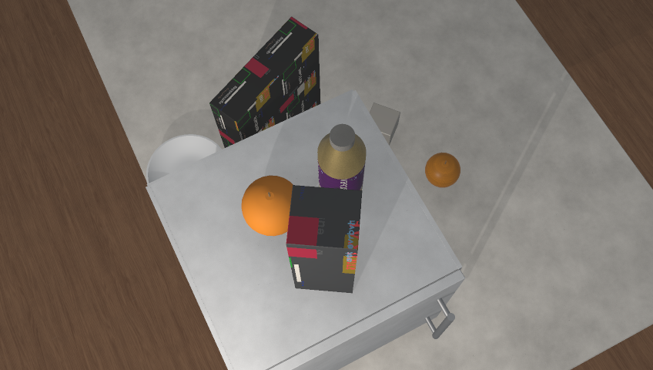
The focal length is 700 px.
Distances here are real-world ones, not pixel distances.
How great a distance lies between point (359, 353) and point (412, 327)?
0.338 ft

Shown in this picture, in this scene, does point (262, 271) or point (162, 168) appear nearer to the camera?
point (262, 271)

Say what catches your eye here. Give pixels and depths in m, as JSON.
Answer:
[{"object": "box", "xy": [271, 85], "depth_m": 0.997}]

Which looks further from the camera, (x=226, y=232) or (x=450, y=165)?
(x=450, y=165)

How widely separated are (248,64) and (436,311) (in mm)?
477

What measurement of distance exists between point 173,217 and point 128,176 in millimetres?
1335

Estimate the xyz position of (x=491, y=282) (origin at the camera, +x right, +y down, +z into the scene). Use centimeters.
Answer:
(28.2, 16.6, 118.9)

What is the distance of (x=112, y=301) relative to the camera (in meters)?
2.07

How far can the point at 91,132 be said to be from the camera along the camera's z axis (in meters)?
2.27

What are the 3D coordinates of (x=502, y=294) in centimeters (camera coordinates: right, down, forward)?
(29.8, 18.6, 118.1)

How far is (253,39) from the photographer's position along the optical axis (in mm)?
1370

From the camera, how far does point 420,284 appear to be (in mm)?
912

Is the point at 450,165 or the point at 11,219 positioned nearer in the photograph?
the point at 450,165

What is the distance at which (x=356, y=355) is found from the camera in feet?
3.58

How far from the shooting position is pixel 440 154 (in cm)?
122.2

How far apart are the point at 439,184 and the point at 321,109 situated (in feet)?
1.03

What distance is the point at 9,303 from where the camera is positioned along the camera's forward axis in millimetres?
2067

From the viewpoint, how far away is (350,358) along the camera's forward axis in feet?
3.56
